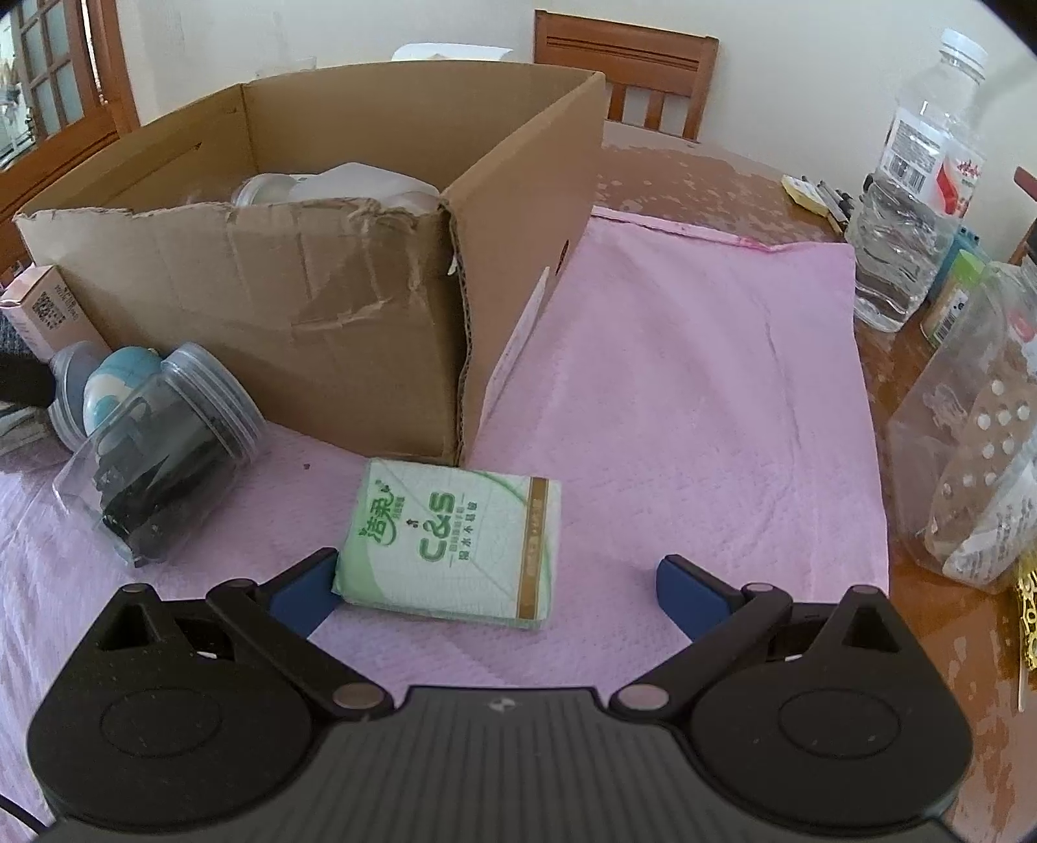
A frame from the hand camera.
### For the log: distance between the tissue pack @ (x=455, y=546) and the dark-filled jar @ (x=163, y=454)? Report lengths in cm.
The distance is about 10.4 cm.

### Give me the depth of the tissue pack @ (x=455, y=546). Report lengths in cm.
It's about 13.2 cm away.

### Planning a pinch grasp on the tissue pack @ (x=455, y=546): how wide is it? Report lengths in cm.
I'd estimate 6.0 cm.

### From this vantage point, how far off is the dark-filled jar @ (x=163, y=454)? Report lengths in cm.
13.3 cm from the camera.

